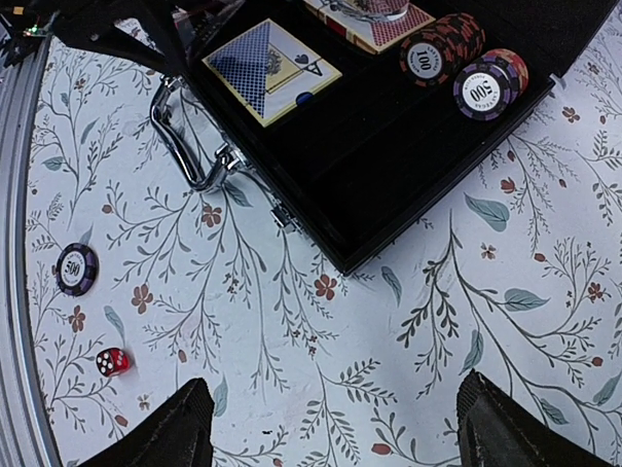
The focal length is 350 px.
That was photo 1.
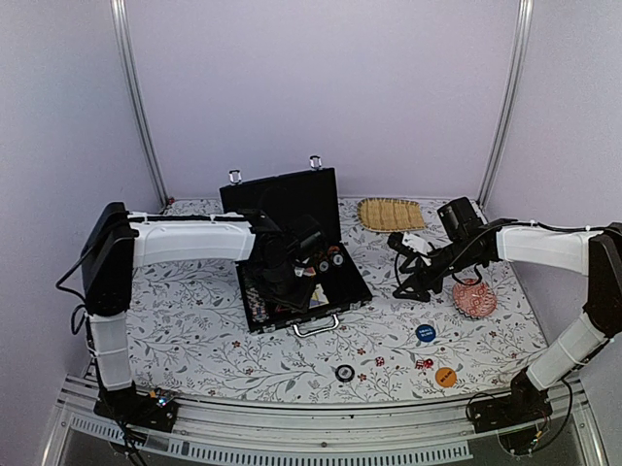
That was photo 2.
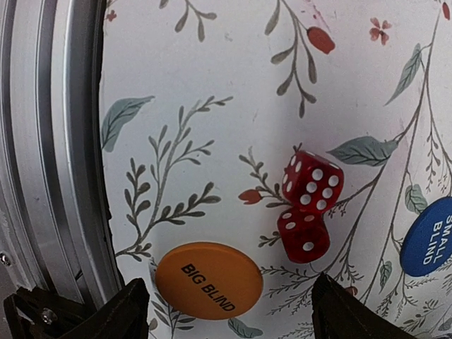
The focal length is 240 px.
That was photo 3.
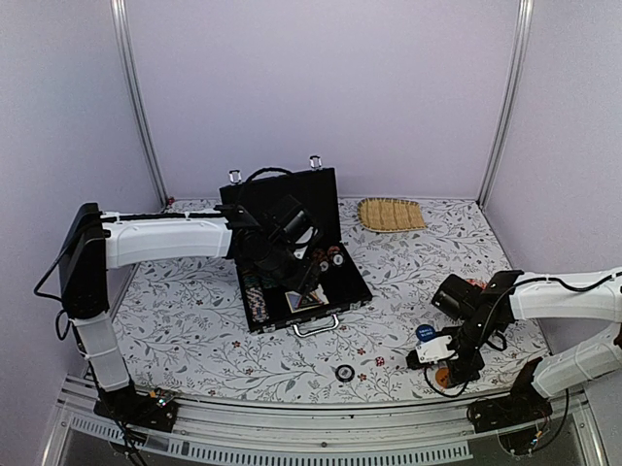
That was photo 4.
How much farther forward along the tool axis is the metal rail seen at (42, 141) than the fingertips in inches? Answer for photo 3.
~0.7 inches
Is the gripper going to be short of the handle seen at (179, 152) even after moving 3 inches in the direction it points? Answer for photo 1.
yes
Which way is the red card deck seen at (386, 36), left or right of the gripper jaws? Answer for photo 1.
right
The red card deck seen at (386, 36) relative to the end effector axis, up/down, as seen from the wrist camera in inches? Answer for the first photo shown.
4.3 inches up
